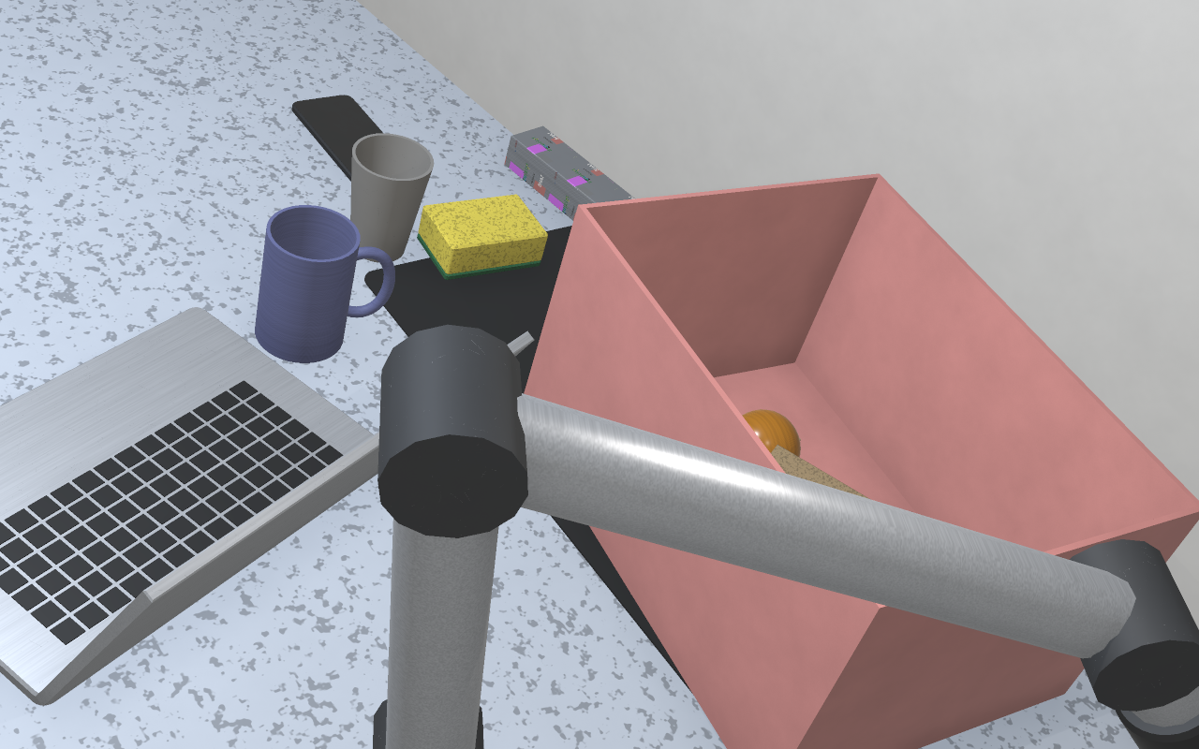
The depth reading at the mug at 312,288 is 1147 millimeters.
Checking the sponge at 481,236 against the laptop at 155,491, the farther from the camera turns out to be the sponge.
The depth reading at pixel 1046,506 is 1110 millimeters.
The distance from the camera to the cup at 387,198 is 1266 millimeters.
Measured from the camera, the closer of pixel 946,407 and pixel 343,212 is pixel 946,407.
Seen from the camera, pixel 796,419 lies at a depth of 1296 millimeters.
